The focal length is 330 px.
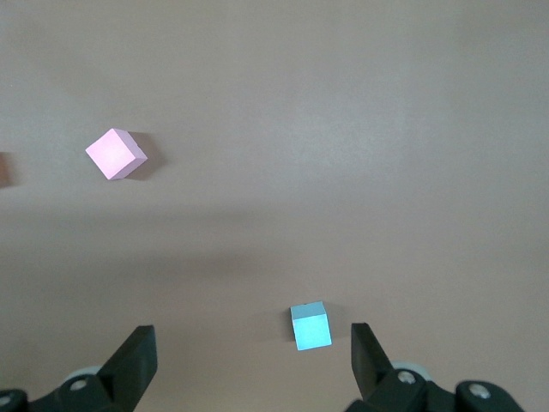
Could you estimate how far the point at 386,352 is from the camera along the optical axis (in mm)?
644

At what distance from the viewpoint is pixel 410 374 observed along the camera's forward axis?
0.341 ft

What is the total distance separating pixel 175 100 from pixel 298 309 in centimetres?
44.2

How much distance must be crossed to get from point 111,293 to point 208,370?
24.2 cm

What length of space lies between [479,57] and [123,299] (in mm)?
784

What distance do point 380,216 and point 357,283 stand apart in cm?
13.4

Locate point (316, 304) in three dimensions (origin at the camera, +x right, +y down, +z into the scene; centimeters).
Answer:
(7.4, 18.3, 62.5)

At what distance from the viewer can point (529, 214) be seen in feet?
1.984

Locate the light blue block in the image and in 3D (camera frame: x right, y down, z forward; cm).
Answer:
[309, 327], at (5.7, 21.0, 58.0)

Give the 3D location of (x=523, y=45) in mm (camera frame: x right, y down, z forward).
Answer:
(427, -281, 569)

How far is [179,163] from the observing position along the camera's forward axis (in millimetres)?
604

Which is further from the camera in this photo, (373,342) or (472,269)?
(472,269)

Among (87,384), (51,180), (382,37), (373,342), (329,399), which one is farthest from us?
(329,399)

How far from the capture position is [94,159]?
0.546 metres

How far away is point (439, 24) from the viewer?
56.8 centimetres

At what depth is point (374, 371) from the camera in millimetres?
115

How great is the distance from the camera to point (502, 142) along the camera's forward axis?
0.590 meters
